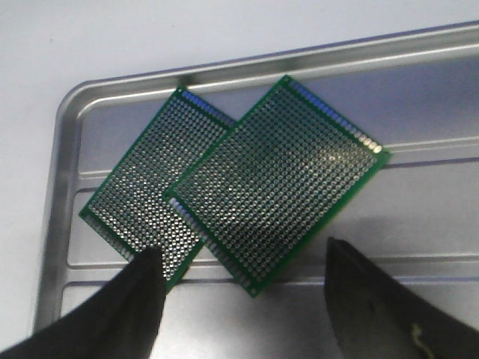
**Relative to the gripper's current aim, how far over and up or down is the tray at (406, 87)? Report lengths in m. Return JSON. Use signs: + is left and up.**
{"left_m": -0.068, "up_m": 0.049}

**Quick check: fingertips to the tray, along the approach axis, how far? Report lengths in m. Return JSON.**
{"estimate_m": 0.062}

